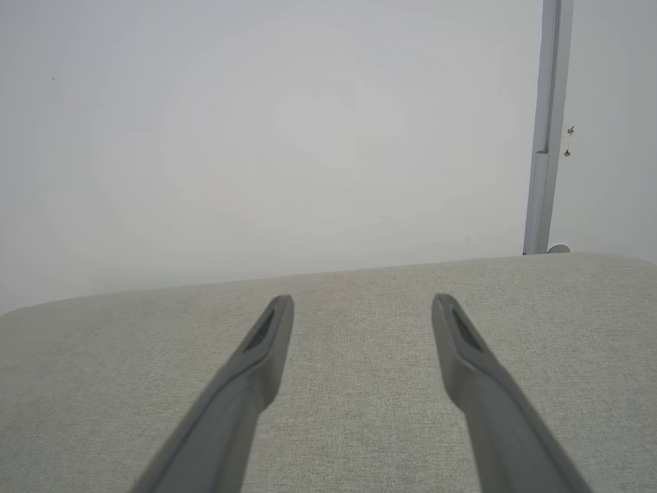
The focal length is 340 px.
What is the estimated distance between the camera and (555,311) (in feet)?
1.123

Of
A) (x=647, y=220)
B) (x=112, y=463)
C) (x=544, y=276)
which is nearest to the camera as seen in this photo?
(x=112, y=463)

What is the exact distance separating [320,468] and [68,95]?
2.291 feet

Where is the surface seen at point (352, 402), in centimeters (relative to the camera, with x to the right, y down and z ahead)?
(2.0, 13.1, 28.5)

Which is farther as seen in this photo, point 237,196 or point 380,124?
point 237,196

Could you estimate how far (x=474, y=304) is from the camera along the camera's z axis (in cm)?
37.2

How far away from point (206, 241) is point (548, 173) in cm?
66.7

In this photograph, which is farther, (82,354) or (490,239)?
(490,239)

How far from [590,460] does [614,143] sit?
59.9 centimetres

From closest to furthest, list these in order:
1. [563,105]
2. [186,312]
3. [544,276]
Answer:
[544,276]
[186,312]
[563,105]

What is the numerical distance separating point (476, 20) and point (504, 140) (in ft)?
0.606

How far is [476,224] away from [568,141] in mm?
222

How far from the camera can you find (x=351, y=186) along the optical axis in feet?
2.002

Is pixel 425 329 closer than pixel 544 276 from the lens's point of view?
Yes

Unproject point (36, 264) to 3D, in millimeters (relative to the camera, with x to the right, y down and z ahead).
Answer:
(-629, 38, 770)

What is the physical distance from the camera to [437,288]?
414 mm

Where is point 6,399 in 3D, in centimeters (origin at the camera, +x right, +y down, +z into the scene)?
(-35.2, 16.7, 38.5)

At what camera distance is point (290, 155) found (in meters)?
0.599

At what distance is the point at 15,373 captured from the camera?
0.426 metres

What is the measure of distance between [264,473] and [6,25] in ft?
2.547

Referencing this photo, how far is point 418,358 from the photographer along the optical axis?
31.4 centimetres

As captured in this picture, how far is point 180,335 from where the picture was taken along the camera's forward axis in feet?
1.376

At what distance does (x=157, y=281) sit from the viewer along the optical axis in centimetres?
74.8
